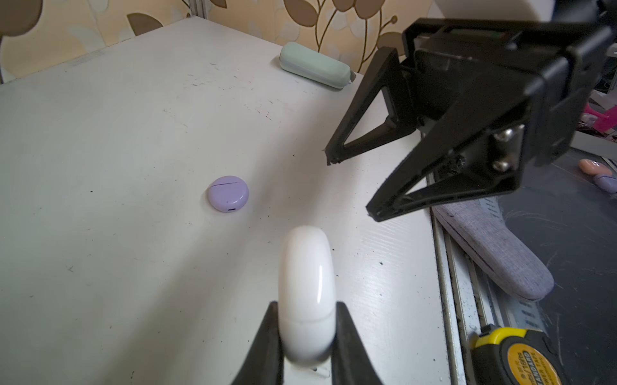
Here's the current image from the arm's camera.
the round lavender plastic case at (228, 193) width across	49 millimetres.
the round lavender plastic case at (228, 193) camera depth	274 millimetres.
